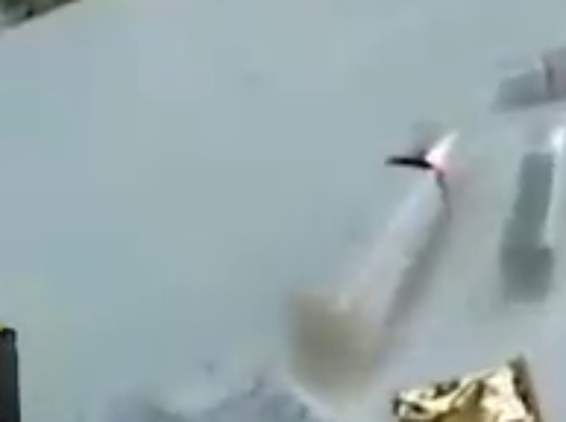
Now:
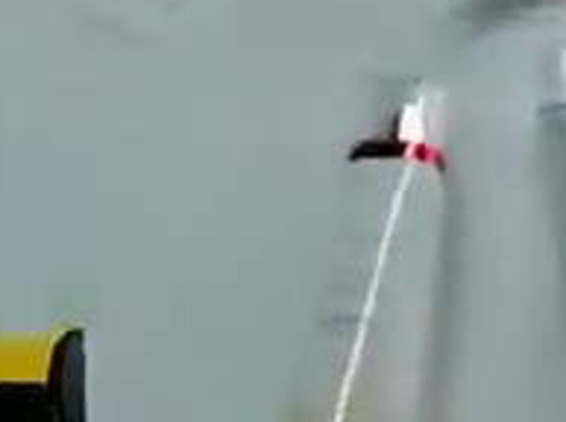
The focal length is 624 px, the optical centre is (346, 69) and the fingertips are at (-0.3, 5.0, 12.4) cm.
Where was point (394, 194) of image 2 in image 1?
[411, 192]
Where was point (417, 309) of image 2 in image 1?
[403, 263]
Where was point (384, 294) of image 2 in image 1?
[386, 248]
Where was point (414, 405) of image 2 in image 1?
[383, 316]
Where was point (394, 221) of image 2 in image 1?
[397, 203]
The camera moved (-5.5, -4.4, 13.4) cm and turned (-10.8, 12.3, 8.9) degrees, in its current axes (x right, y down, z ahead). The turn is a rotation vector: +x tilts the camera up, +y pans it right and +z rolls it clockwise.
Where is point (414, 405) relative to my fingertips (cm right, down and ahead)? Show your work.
Match in image 1: (383, 316)
Lens distortion: too large to triangulate
Estimated depth ≈ 16.6 cm
Right of the camera ≈ 2.0 cm
Down from the camera ≈ 10.1 cm
From the fingertips = (right, down, depth) − fingertips = (2.0, 10.1, 16.6) − (-0.3, 5.0, 12.4) = (2.3, 5.1, 4.2) cm
Would closing now pinch that exact spot? no
